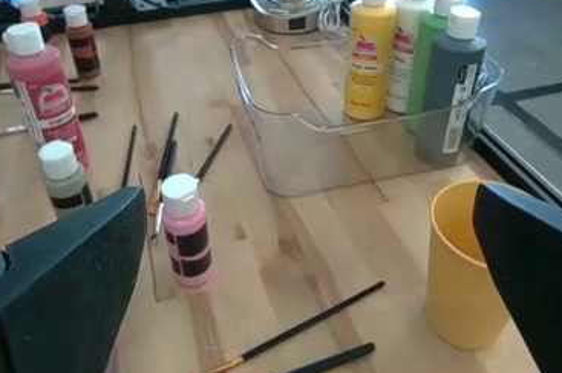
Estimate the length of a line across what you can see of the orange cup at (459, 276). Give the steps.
Real size: about 11.8 cm
Edge pixels: (443, 190), (474, 349)
Size in the image = sqrt((474 - 443)^2 + (349 - 190)^2) = 162 px
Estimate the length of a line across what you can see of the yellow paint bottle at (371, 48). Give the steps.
Real size: about 4.5 cm
Edge pixels: (350, 47), (391, 50)
Size in the image = sqrt((391 - 350)^2 + (50 - 47)^2) = 41 px
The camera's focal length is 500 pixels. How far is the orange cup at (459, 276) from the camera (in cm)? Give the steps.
Distance = focal length * real size / size in the image = 500 * 11.8 / 162 = 36.4 cm
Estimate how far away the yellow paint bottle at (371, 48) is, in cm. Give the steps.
Distance = focal length * real size / size in the image = 500 * 4.5 / 41 = 54.9 cm
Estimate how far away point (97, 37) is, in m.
0.809
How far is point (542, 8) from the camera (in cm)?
296.2
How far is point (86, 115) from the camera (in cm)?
61.4
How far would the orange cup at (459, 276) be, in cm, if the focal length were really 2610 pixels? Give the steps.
Distance = focal length * real size / size in the image = 2610 * 11.8 / 162 = 190.1 cm
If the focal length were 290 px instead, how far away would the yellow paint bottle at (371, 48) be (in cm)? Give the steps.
Distance = focal length * real size / size in the image = 290 * 4.5 / 41 = 31.8 cm
